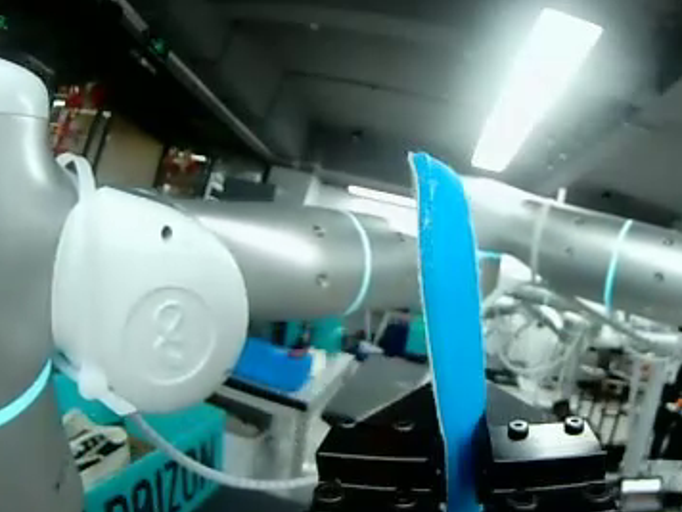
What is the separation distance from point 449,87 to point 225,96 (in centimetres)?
212.0

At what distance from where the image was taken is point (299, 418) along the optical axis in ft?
4.42

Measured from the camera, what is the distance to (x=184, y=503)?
0.56 m

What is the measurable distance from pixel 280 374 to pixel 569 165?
9.433ft

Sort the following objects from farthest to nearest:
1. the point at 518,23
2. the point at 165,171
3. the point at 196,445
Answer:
1. the point at 165,171
2. the point at 518,23
3. the point at 196,445

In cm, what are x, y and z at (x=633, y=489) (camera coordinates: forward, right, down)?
(131.0, 127.5, 116.4)

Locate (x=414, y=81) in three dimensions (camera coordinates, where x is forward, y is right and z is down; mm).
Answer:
(3106, 553, -1445)

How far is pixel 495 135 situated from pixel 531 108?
1.744 feet

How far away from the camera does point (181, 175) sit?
439.8 centimetres

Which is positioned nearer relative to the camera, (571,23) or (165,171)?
(571,23)

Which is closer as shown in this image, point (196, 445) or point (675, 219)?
point (196, 445)

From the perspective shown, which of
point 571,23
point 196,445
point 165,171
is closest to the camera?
point 196,445

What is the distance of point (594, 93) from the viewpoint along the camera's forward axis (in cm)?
226.3

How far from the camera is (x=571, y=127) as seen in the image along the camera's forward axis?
2.76 m

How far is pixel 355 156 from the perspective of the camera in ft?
14.65

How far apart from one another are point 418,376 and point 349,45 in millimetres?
2505

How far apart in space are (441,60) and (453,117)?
2.565 feet

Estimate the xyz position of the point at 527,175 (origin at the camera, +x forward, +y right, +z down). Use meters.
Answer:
(3.699, 1.851, -0.819)

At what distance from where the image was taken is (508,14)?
1988mm

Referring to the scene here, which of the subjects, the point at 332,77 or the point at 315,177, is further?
the point at 315,177

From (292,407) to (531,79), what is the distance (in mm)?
1966

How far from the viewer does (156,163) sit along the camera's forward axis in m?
4.24

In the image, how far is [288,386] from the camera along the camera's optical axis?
1537mm
